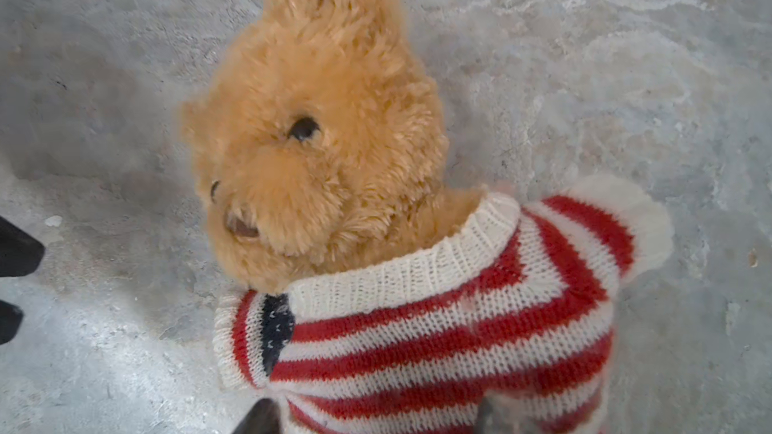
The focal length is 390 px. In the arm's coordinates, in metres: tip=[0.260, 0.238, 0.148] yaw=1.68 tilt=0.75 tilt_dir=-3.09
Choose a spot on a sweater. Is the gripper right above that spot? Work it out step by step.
Sweater: at (381, 346)
Spot straight below the gripper: (358, 388)
Gap right in the image ≈ 0.007 m
Gap up in the image ≈ 0.013 m
Image right, in the arm's axes = (cos(yaw), sin(yaw)) = (cos(1.68), sin(1.68)) = (-0.109, 0.994)
Image up, in the arm's axes = (-sin(yaw), cos(yaw)) = (-0.994, -0.109)
Move = gap right × image right + gap up × image up = 0.007 × (-0.109, 0.994) + 0.013 × (-0.994, -0.109) = (-0.014, 0.006) m
Target = tip + move = (0.260, 0.238) + (-0.014, 0.006) = (0.246, 0.244) m
Distance to move = √((-0.014)² + 0.006²) = 0.015 m
Lined up (within 0.02 m)? 0.015 < 0.02, so yes
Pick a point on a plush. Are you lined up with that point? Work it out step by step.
Plush: at (419, 294)
Spot straight below the gripper: (358, 388)
Gap right in the image ≈ 0.019 m
Gap up in the image ≈ 0.030 m
Image right, in the arm's axes = (cos(yaw), sin(yaw)) = (cos(1.68), sin(1.68)) = (-0.109, 0.994)
Image up, in the arm's axes = (-sin(yaw), cos(yaw)) = (-0.994, -0.109)
Move = gap right × image right + gap up × image up = 0.019 × (-0.109, 0.994) + 0.030 × (-0.994, -0.109) = (-0.032, 0.016) m
Target = tip + move = (0.260, 0.238) + (-0.032, 0.016) = (0.228, 0.254) m
Distance to move = √((-0.032)² + 0.016²) = 0.036 m
Lined up (within 0.02 m)? 0.036 ≥ 0.02, so no
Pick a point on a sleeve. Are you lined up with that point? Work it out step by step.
Sleeve: at (255, 322)
Spot straight below the gripper: (358, 388)
Gap right in the image ≈ -0.049 m
Gap up in the image ≈ 0.021 m
Image right, in the arm's axes = (cos(yaw), sin(yaw)) = (cos(1.68), sin(1.68)) = (-0.109, 0.994)
Image up, in the arm's axes = (-sin(yaw), cos(yaw)) = (-0.994, -0.109)
Move = gap right × image right + gap up × image up = -0.049 × (-0.109, 0.994) + 0.021 × (-0.994, -0.109) = (-0.016, -0.051) m
Target = tip + move = (0.260, 0.238) + (-0.016, -0.051) = (0.244, 0.187) m
Distance to move = √((-0.016)² + (-0.051)²) = 0.053 m
Lined up (within 0.02 m)? 0.053 ≥ 0.02, so no
